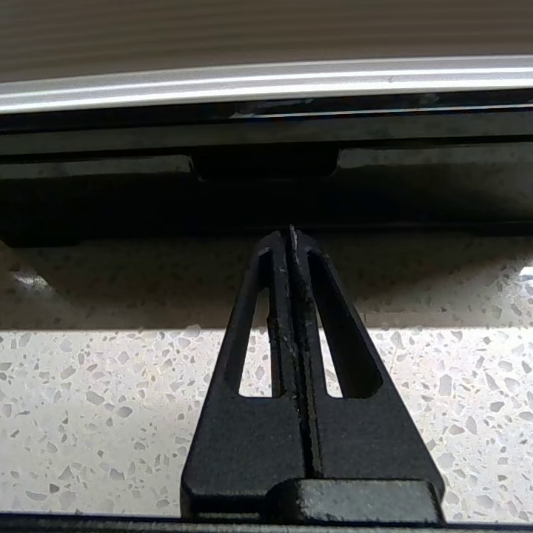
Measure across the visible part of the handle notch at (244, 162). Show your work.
Physical size ≈ 4.5 cm
Edges: (193, 164), (337, 160)
Apparent size = √((337 − 193)² + (164 − 160)²) = 144 px
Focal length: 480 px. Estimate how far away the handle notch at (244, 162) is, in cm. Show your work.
Distance = focal length × physical size ÷ apparent size = 480 × 4.5 ÷ 144 = 15.0 cm
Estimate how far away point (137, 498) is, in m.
0.151
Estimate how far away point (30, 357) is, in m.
0.178
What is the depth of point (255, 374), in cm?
17.1
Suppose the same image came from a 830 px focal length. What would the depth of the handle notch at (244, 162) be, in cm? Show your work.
Distance = focal length × physical size ÷ apparent size = 830 × 4.5 ÷ 144 = 25.9 cm
